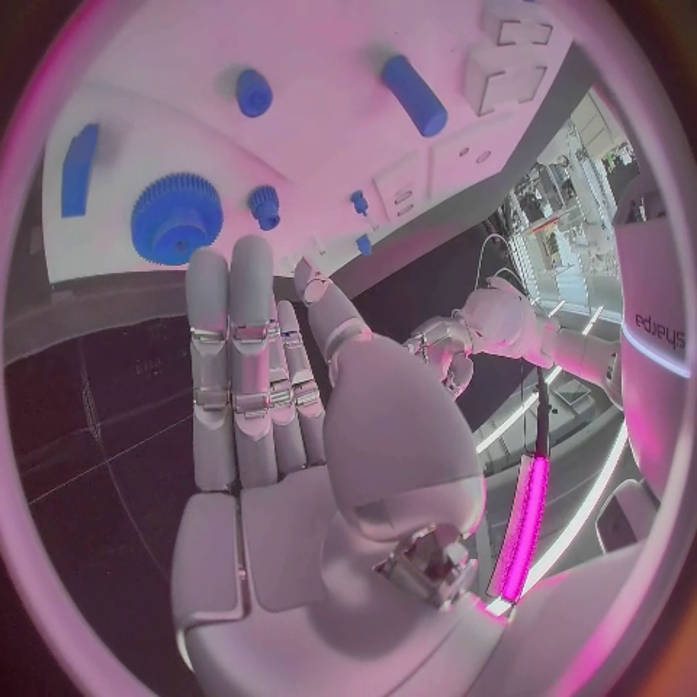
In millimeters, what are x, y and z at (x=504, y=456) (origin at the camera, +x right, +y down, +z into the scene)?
(2810, 1499, 2506)

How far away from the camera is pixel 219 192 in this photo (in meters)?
0.099

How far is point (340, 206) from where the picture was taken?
19.0cm

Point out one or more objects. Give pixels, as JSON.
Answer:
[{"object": "toothed gear", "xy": [176, 219]}]

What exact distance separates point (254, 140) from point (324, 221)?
137 millimetres

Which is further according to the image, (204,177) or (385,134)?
(385,134)

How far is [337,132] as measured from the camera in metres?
0.093

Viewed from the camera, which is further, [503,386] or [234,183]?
[503,386]

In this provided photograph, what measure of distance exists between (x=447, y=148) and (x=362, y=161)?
0.096 meters

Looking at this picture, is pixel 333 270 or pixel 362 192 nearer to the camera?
pixel 362 192

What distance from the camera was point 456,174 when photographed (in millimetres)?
197

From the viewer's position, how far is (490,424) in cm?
284.6

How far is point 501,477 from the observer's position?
226.8 centimetres

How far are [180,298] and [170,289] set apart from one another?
0.087 feet

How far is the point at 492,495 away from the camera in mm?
2137

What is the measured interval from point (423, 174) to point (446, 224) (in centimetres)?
29.8

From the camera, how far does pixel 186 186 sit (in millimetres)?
72

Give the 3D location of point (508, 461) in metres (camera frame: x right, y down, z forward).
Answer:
(2.842, 1.536, 2.412)
